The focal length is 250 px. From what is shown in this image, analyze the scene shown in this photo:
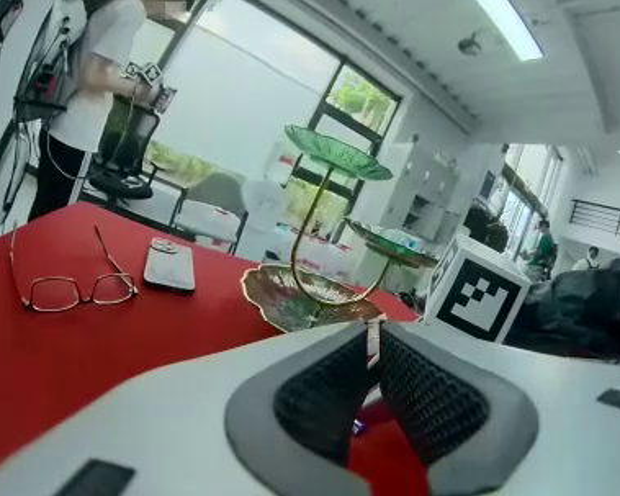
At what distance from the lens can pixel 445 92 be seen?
2522mm

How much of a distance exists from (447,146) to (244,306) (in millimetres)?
3599

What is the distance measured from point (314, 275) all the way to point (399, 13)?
2.705m

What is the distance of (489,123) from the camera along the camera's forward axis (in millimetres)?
2592

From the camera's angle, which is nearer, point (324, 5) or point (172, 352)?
point (172, 352)

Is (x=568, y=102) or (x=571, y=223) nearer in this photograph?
(x=568, y=102)

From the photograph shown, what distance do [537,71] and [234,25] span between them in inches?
128.78

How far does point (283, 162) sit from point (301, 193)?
853 mm

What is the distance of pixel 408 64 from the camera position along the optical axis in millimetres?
2268

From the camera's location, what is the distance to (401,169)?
2.445 meters

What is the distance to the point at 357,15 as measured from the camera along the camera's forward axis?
6.325ft

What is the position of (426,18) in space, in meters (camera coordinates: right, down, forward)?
(0.986, -2.167, 1.533)

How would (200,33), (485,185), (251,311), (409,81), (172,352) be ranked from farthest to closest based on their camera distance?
(485,185) → (409,81) → (200,33) → (251,311) → (172,352)

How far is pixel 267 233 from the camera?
2365 millimetres

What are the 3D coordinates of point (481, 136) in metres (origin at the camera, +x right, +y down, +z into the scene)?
(2.450, -1.575, 2.748)

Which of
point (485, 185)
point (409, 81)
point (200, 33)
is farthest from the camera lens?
point (485, 185)

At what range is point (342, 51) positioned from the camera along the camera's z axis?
2358mm

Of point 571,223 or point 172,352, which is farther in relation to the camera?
point 571,223

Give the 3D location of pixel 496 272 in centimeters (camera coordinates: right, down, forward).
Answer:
(13.6, 2.4, 15.2)

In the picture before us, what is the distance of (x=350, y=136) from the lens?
9.472ft

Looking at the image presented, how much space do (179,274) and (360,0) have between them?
2880 mm

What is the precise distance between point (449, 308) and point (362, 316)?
0.962 feet

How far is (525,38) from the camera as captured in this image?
0.855 meters
